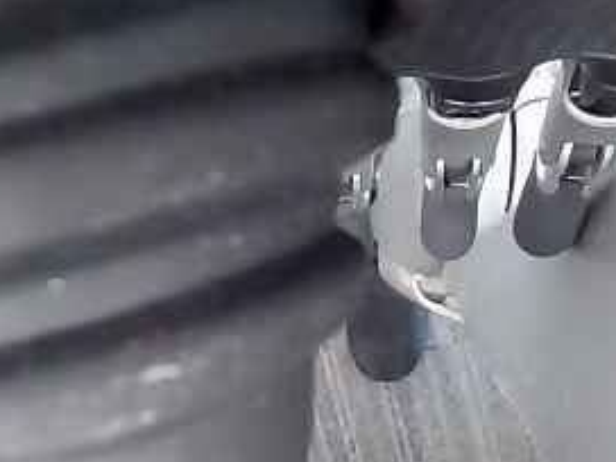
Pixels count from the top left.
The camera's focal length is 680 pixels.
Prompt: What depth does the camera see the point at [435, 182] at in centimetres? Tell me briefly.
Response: Roughly 15.9 centimetres from the viewpoint.

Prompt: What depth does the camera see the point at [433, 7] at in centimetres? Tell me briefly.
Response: Roughly 6.8 centimetres from the viewpoint.

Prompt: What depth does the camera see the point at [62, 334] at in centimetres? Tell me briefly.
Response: Roughly 5.1 centimetres from the viewpoint.

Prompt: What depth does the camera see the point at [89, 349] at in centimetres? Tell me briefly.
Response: Roughly 5.2 centimetres from the viewpoint.

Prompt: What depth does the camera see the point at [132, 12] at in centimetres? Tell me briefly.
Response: Roughly 5.1 centimetres from the viewpoint.

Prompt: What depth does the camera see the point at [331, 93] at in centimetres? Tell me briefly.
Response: Roughly 6.0 centimetres from the viewpoint.

